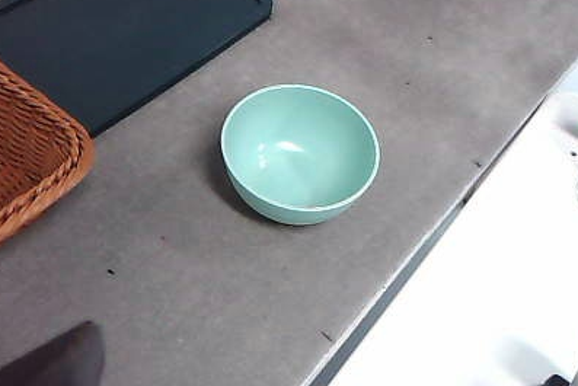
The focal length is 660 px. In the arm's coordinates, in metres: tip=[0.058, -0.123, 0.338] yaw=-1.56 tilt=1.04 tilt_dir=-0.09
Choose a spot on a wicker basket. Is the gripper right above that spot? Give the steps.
Wicker basket: at (13, 153)
Going straight down, the gripper lands: below the picture
Error right in the picture ≈ -0.201 m
Error up in the picture ≈ 0.259 m
Picture right, in the arm's axes = (cos(yaw), sin(yaw)) = (cos(-1.56), sin(-1.56)) = (0.011, -1.000)
Picture up, in the arm's axes = (-sin(yaw), cos(yaw)) = (1.000, 0.011)
Move = error right × picture right + error up × picture up = -0.201 × (0.011, -1.000) + 0.259 × (1.000, 0.011) = (0.257, 0.204) m
Goal = tip + move = (0.058, -0.123) + (0.257, 0.204) = (0.315, 0.081) m
Distance to move = √(0.257² + 0.204²) = 0.328 m
Lined up (within 0.02 m)? 0.328 ≥ 0.02, so no
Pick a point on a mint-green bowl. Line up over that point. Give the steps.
Mint-green bowl: at (302, 153)
Going straight down, the gripper lands: below the picture
Error right in the picture ≈ 0.007 m
Error up in the picture ≈ 0.300 m
Picture right, in the arm's axes = (cos(yaw), sin(yaw)) = (cos(-1.56), sin(-1.56)) = (0.011, -1.000)
Picture up, in the arm's axes = (-sin(yaw), cos(yaw)) = (1.000, 0.011)
Move = error right × picture right + error up × picture up = 0.007 × (0.011, -1.000) + 0.300 × (1.000, 0.011) = (0.300, -0.004) m
Goal = tip + move = (0.058, -0.123) + (0.300, -0.004) = (0.358, -0.127) m
Distance to move = √(0.300² + (-0.004)²) = 0.300 m
Already lined up (within 0.02 m)? 0.300 ≥ 0.02, so no
